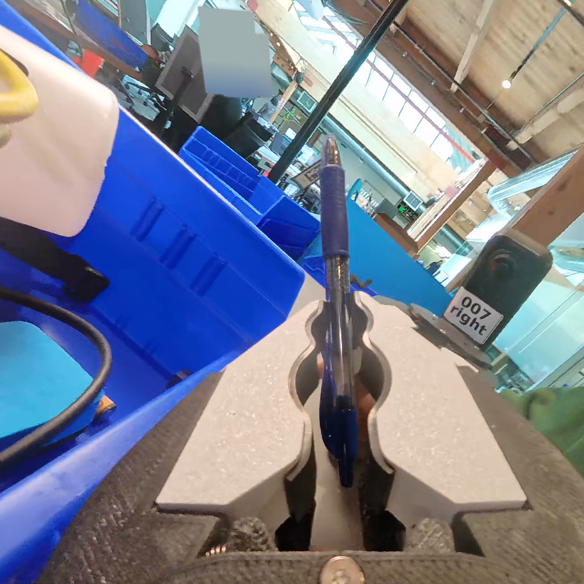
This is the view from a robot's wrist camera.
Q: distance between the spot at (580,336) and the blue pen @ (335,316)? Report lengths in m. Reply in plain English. The spot at (580,336) and the blue pen @ (335,316) are 3.79 m apart.
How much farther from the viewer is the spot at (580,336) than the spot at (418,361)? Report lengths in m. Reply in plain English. Compared with the spot at (418,361), the spot at (580,336) is farther from the lens by 2.79 m.
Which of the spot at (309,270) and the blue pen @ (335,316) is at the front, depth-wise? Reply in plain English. Of the spot at (309,270) and the blue pen @ (335,316), the camera is closer to the blue pen @ (335,316).
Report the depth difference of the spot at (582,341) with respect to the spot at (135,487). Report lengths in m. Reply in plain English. The offset in depth of the spot at (582,341) relative to the spot at (135,487) is 2.75 m.
